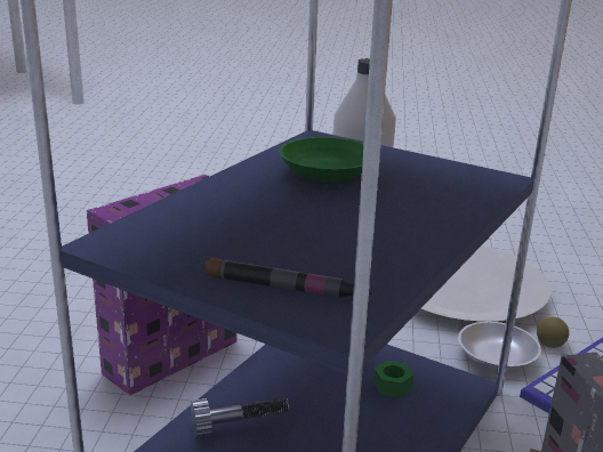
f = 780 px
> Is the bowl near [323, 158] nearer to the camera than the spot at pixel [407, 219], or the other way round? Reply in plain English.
In the depth comparison of the spot at pixel [407, 219] and the bowl near [323, 158], the closer one is the spot at pixel [407, 219].
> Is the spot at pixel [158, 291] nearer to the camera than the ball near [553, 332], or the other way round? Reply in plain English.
In the depth comparison of the ball near [553, 332] and the spot at pixel [158, 291], the closer one is the spot at pixel [158, 291].
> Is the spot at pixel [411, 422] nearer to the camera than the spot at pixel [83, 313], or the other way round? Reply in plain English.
In the depth comparison of the spot at pixel [83, 313] and the spot at pixel [411, 422], the closer one is the spot at pixel [411, 422].
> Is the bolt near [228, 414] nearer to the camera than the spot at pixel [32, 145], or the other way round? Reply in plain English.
In the depth comparison of the spot at pixel [32, 145] and the bolt near [228, 414], the closer one is the bolt near [228, 414].
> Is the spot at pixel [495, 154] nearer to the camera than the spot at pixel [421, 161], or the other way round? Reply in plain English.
In the depth comparison of the spot at pixel [421, 161] and the spot at pixel [495, 154], the closer one is the spot at pixel [421, 161].
